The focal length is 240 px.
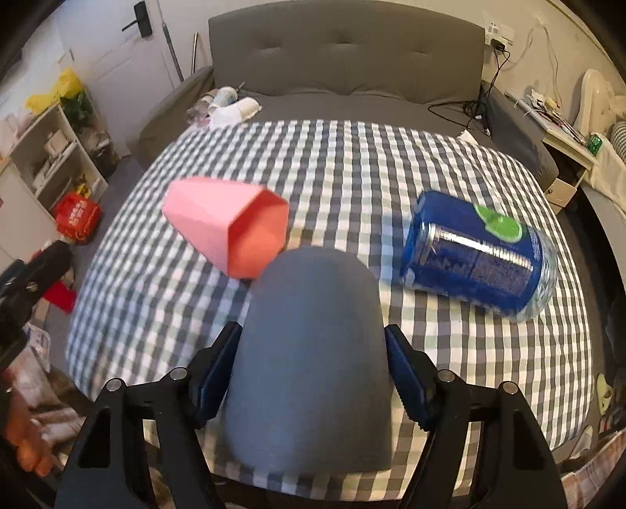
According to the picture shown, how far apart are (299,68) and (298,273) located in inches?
39.58

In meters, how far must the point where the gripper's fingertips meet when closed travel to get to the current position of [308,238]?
0.09

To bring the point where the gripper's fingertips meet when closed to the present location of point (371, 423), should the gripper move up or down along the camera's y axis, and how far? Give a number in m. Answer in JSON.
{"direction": "down", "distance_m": 0.017}

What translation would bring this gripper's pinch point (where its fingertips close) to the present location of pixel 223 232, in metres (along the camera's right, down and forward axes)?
(-0.052, -0.054, 0.002)

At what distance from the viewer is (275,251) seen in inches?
7.29

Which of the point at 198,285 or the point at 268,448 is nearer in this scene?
the point at 268,448

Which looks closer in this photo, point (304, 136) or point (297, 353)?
point (297, 353)

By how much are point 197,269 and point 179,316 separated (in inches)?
1.70

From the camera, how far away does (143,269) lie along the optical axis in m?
0.19

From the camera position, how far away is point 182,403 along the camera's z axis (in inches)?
2.42

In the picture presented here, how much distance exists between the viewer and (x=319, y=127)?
0.916 feet

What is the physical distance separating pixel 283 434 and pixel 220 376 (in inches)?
1.37

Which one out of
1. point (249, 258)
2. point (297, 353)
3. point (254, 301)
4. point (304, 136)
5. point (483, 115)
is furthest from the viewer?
point (483, 115)

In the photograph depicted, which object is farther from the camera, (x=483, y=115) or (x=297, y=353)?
(x=483, y=115)

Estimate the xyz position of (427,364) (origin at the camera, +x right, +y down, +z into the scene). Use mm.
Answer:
(43, 39, 79)

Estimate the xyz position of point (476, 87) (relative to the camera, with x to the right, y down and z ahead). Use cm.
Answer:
(67.7, -72.5, 62.1)

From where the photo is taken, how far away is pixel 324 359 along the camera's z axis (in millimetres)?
79

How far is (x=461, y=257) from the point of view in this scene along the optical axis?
0.378 ft

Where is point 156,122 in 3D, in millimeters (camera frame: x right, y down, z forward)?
(-542, -485, 599)

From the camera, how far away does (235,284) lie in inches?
6.99

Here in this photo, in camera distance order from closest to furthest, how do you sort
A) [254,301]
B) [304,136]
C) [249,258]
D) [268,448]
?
[268,448], [254,301], [249,258], [304,136]

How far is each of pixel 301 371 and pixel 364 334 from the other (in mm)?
31

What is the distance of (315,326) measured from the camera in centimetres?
8.8

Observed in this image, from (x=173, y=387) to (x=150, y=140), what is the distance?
0.86 metres

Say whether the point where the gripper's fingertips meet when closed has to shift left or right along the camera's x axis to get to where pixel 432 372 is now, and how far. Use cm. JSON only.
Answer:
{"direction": "right", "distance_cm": 4.3}

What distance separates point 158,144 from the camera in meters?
0.64

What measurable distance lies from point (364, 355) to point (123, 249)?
26.2 centimetres
